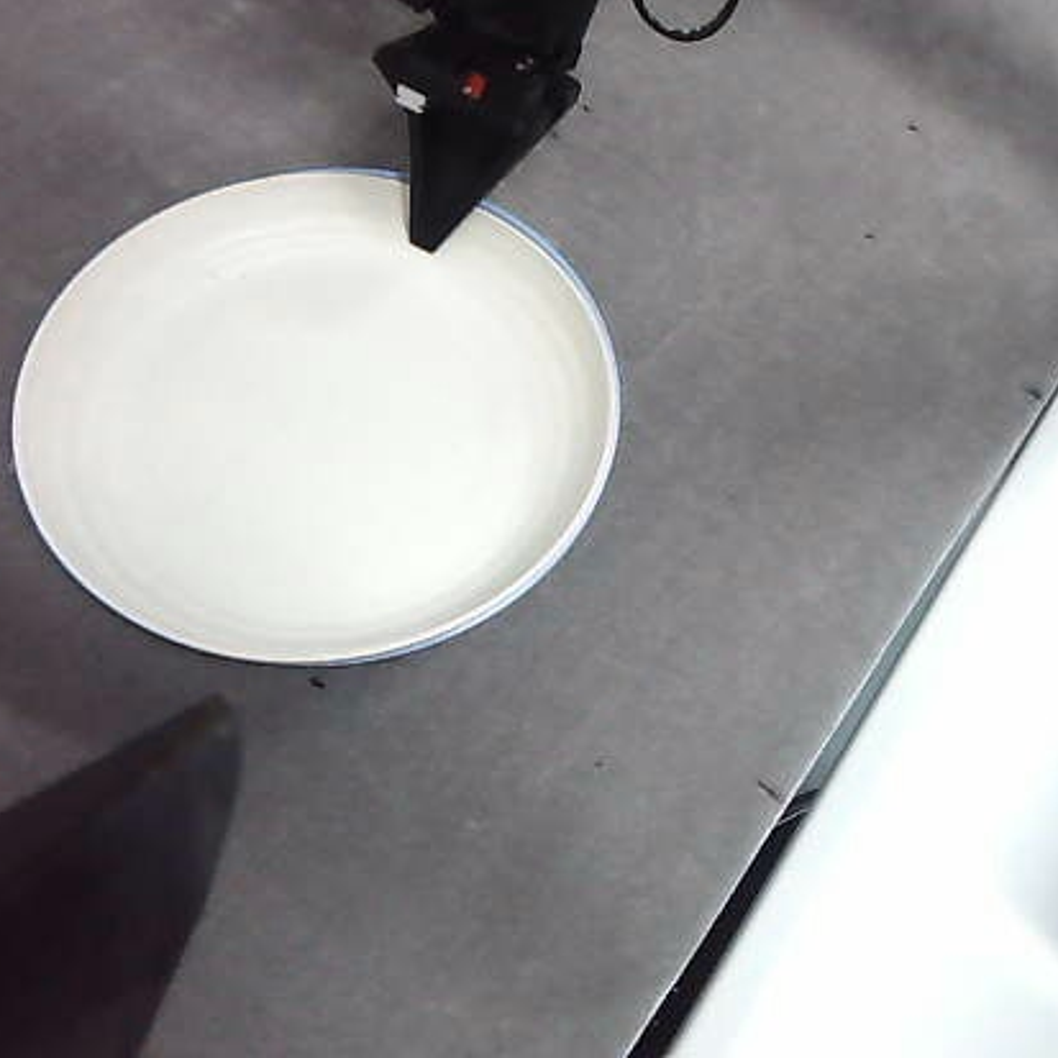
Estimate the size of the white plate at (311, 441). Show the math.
Physical size ≈ 20.8 cm
Edges: (14, 417), (618, 417)
Apparent size = 618 - 14 = 604 px
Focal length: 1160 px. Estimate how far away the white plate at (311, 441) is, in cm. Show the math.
Depth = focal length × physical size / apparent size = 1160 × 20.8 / 604 = 39.9 cm
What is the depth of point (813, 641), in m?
0.43
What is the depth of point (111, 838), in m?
0.10
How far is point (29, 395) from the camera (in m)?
0.40
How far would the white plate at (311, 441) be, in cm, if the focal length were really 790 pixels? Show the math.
Depth = focal length × physical size / apparent size = 790 × 20.8 / 604 = 27.2 cm
